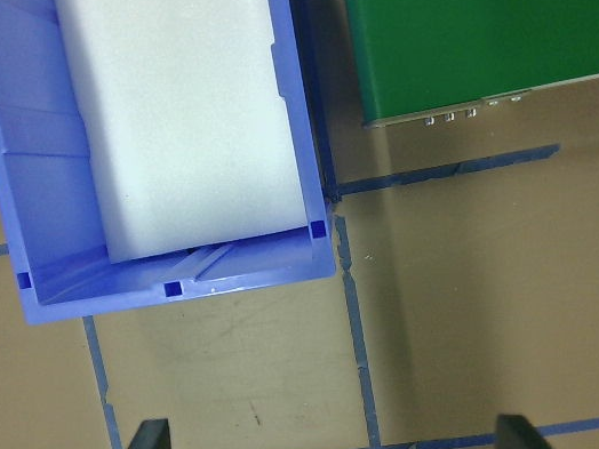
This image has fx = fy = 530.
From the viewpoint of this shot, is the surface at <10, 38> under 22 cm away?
No.
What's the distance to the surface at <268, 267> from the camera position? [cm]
32.8 cm.
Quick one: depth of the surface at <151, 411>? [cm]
48.9 cm.
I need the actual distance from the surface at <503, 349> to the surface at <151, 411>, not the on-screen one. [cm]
32.3 cm.
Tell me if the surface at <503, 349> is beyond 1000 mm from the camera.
No.
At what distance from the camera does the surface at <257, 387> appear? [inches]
18.8 in.
